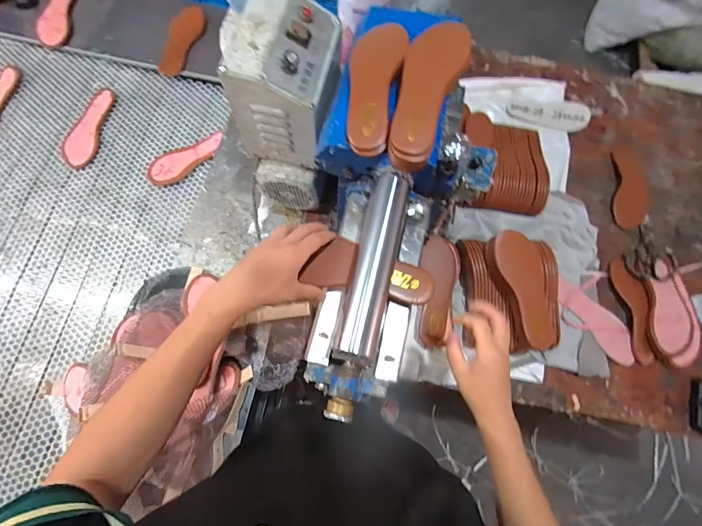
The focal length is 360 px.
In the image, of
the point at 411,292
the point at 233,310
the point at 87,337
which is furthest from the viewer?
the point at 87,337

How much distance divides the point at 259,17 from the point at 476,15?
229.7cm

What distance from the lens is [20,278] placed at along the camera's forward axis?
79.9 cm

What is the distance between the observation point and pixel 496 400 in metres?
0.449

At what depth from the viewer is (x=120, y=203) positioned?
861 mm

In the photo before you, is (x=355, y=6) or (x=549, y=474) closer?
(x=355, y=6)

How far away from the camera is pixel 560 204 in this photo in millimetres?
825

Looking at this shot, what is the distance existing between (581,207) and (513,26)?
1.948m

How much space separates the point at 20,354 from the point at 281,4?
0.860 m

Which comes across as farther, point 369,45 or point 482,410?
point 369,45

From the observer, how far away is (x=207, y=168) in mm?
889

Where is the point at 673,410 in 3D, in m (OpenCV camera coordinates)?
(0.680, 0.311, 0.748)

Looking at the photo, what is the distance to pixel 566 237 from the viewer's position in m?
0.819

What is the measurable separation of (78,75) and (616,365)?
1.488 meters

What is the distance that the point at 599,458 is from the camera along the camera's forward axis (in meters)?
1.539

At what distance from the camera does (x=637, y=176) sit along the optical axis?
0.894 m

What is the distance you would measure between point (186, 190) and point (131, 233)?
162 mm

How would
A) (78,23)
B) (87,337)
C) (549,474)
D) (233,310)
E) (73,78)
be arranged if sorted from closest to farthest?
(233,310) → (87,337) → (73,78) → (78,23) → (549,474)

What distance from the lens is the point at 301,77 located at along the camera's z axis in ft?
1.758

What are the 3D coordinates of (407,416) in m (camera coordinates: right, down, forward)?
(0.228, 0.616, 1.426)

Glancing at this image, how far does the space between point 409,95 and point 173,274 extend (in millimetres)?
615

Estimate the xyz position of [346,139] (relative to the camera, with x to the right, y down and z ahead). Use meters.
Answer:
(-0.006, -0.172, 0.495)
